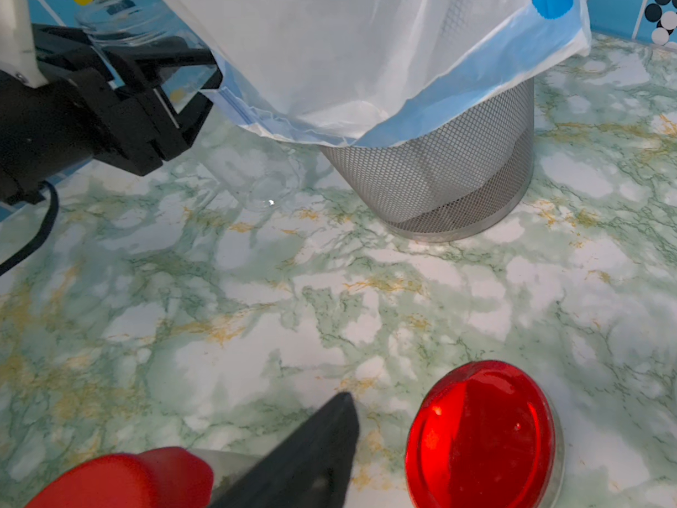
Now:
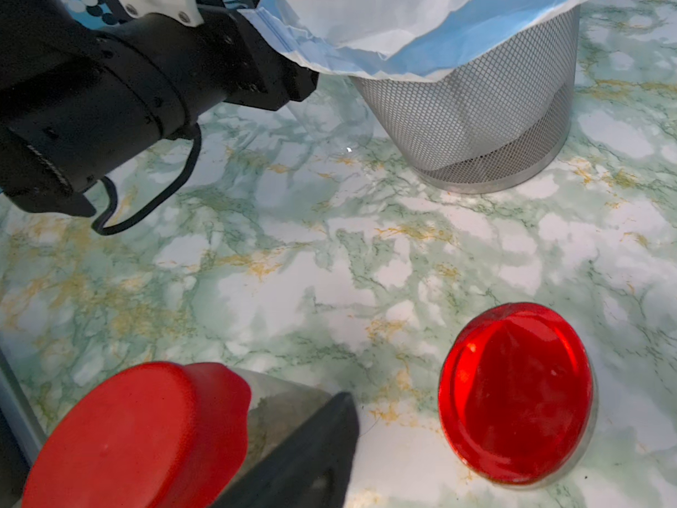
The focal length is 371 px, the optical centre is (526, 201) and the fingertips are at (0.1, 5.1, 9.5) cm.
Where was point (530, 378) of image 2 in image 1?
[494, 436]
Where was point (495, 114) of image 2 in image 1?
[457, 168]
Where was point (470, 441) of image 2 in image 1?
[437, 507]
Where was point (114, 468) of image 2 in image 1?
out of view
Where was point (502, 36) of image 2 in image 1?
[456, 111]
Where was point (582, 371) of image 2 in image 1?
[543, 424]
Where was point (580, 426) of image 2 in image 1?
[543, 480]
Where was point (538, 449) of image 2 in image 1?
out of view
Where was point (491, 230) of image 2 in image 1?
[460, 277]
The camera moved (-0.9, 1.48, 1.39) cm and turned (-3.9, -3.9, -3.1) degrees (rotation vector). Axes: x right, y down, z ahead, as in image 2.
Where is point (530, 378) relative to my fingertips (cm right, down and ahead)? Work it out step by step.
Same point in image 1: (494, 436)
Lens distortion: small, but non-square pixels can throw off triangulation
Depth by eye ≈ 14.8 cm
Right of the camera ≈ 0.2 cm
Down from the camera ≈ 6.6 cm
Offset = (right, down, depth) - fingertips = (0.2, 6.6, 14.8) - (0.1, 5.1, 9.5) = (0.1, 1.5, 5.3) cm
Would the fingertips close on that exact spot? no
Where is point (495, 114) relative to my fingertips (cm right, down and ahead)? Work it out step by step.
Same point in image 1: (457, 168)
Lens distortion: small, but non-square pixels can throw off triangulation
Depth by eye ≈ 28.5 cm
Right of the camera ≈ -2.4 cm
Down from the camera ≈ -6.3 cm
Offset = (right, down, depth) - fingertips = (-2.4, -6.3, 28.5) - (0.1, 5.1, 9.5) = (-2.5, -11.4, 19.0) cm
Would the fingertips close on that exact spot? no
